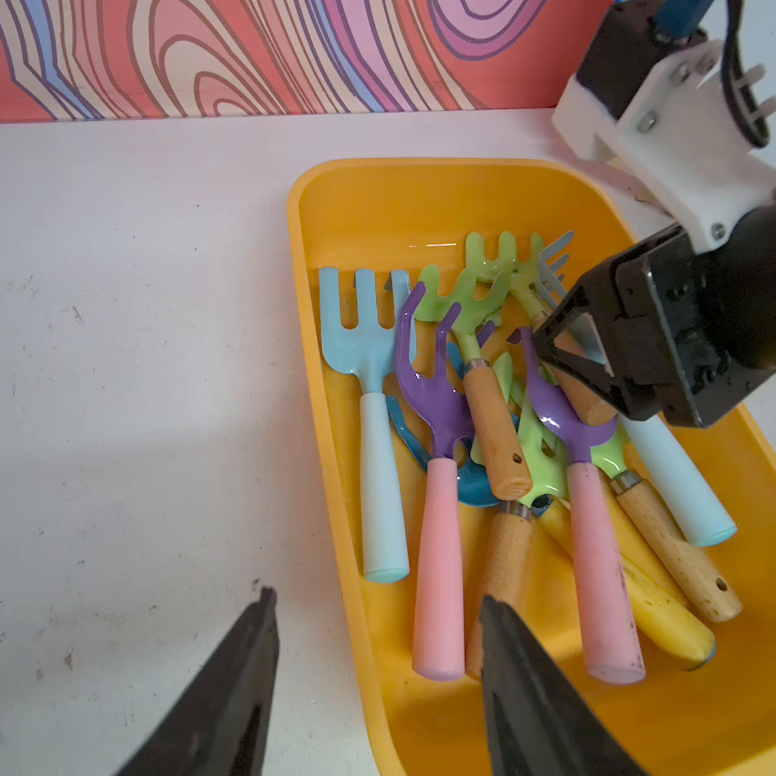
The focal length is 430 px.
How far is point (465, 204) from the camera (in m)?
0.349
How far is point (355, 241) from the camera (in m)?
0.352
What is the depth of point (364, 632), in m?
0.174
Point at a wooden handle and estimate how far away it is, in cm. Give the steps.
Location: (487, 405)
Opposite edges: (473, 368), (516, 500)
Span in pixels = √((516 − 473)² + (500 − 368)²) = 139 px
Actual span ≈ 8.3 cm
Depth = focal length × actual span ÷ span in pixels = 430 × 8.3 ÷ 139 = 25.7 cm
